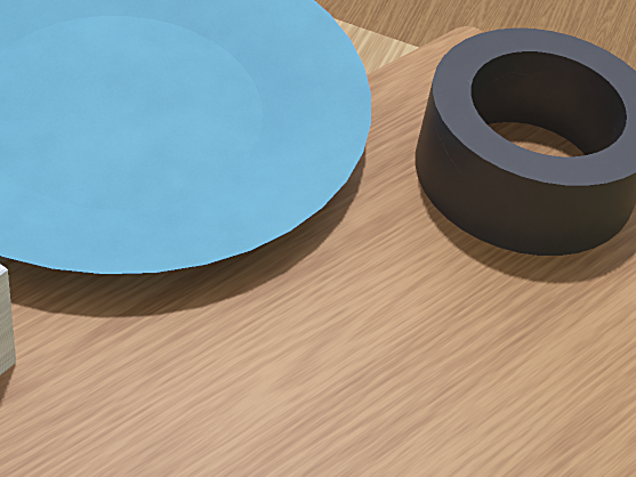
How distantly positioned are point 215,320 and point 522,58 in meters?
0.211

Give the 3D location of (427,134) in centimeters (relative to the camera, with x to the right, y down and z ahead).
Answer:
(5.3, -5.1, 61.6)

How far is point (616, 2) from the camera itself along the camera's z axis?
1856 millimetres

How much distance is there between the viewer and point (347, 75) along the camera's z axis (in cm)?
65.4

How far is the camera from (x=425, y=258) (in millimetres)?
599

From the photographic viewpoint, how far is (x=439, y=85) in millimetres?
612

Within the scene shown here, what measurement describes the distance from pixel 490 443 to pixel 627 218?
0.510 ft

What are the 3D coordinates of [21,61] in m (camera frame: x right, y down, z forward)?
(-0.154, -0.092, 0.654)

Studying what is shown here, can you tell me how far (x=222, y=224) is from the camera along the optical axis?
1.905 feet

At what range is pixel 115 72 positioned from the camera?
2.154 ft

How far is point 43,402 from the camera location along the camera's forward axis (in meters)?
0.519

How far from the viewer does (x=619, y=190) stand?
1.930 ft

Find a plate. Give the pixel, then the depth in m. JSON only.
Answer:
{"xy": [113, 112], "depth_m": 0.636}

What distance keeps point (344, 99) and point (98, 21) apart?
146 millimetres
